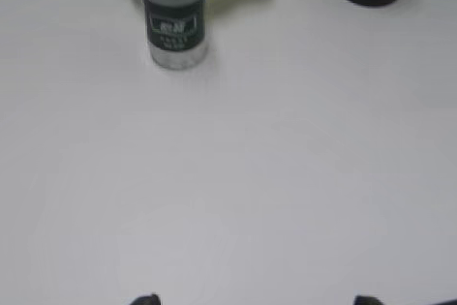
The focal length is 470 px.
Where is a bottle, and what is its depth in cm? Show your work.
Location: (174, 9)
Endpoints: (147, 29), (205, 27)
Apparent size = sqrt((205 - 147)^2 + (29 - 27)^2) = 58 px
Physical size ≈ 5.4 cm
Distance = focal length * physical size / apparent size = 470 * 5.4 / 58 = 43.8 cm
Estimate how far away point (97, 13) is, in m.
0.523
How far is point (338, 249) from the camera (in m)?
0.384
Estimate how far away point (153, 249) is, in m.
0.375
